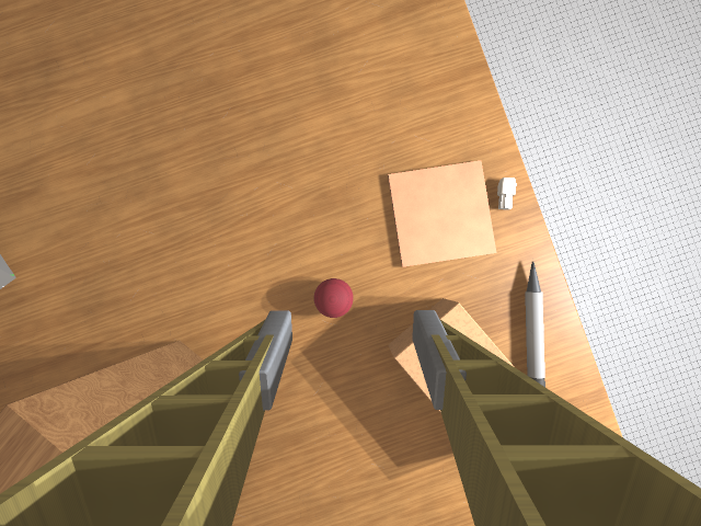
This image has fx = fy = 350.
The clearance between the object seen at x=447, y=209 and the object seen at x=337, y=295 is 6.1 cm.
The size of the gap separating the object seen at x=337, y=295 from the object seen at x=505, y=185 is 18.2 cm.
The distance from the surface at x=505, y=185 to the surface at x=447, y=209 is 6.5 cm.
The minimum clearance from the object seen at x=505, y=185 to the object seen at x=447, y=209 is 1.1 cm.
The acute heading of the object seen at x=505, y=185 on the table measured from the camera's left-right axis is 84°.
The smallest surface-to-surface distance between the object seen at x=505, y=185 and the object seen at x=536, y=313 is 6.0 cm.
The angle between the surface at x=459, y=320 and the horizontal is 0°.
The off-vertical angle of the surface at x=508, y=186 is 88°.
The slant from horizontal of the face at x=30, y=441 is 0°.
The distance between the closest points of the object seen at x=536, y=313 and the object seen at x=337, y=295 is 18.4 cm.
